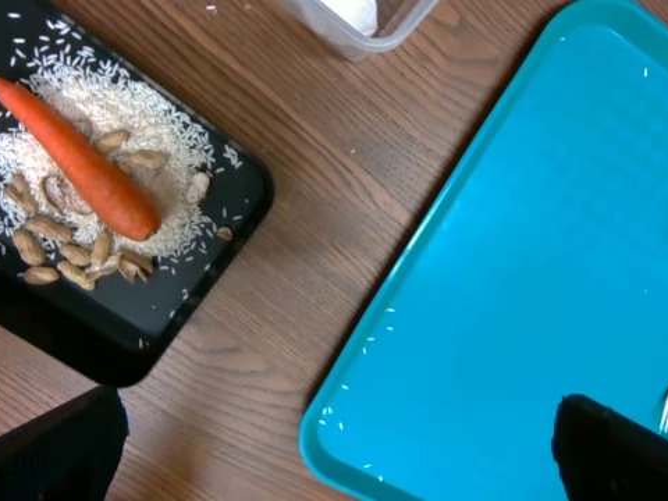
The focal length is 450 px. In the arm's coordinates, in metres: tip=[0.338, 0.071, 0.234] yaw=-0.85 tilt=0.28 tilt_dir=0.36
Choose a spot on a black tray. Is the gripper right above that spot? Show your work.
Black tray: pixel (106, 329)
Spot straight below the gripper: (307, 233)
Offset right in the image ~ -0.148 m
Offset up in the image ~ -0.070 m
Image right, in the arm's axes = (cos(yaw), sin(yaw)) = (cos(-0.85), sin(-0.85)) = (0.660, -0.751)
Image up, in the arm's axes = (-sin(yaw), cos(yaw)) = (0.751, 0.660)
Move = offset right * image right + offset up * image up = -0.148 * (0.660, -0.751) + (-0.070) * (0.751, 0.660) = (-0.150, 0.065) m
New position = tip + move = (0.338, 0.071) + (-0.150, 0.065) = (0.188, 0.136) m
Distance to move = sqrt((-0.150)**2 + 0.065**2) = 0.163 m
Lined up (within 0.02 m)? 0.163 >= 0.02, so no
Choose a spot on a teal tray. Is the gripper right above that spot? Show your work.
Teal tray: pixel (539, 305)
Spot straight below the gripper: (307, 233)
Offset right in the image ~ 0.179 m
Offset up in the image ~ -0.058 m
Image right, in the arm's axes = (cos(yaw), sin(yaw)) = (cos(-0.85), sin(-0.85)) = (0.660, -0.751)
Image up, in the arm's axes = (-sin(yaw), cos(yaw)) = (0.751, 0.660)
Move = offset right * image right + offset up * image up = 0.179 * (0.660, -0.751) + (-0.058) * (0.751, 0.660) = (0.075, -0.173) m
New position = tip + move = (0.338, 0.071) + (0.075, -0.173) = (0.413, -0.102) m
Distance to move = sqrt(0.075**2 + (-0.173)**2) = 0.189 m
Lined up (within 0.02 m)? 0.189 >= 0.02, so no
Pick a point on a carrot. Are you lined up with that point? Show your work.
Carrot: pixel (118, 201)
Spot straight below the gripper: (307, 233)
Offset right in the image ~ -0.117 m
Offset up in the image ~ 0.027 m
Image right, in the arm's axes = (cos(yaw), sin(yaw)) = (cos(-0.85), sin(-0.85)) = (0.660, -0.751)
Image up, in the arm's axes = (-sin(yaw), cos(yaw)) = (0.751, 0.660)
Move = offset right * image right + offset up * image up = -0.117 * (0.660, -0.751) + 0.027 * (0.751, 0.660) = (-0.057, 0.106) m
New position = tip + move = (0.338, 0.071) + (-0.057, 0.106) = (0.281, 0.177) m
Distance to move = sqrt((-0.057)**2 + 0.106**2) = 0.120 m
Lined up (within 0.02 m)? 0.120 >= 0.02, so no
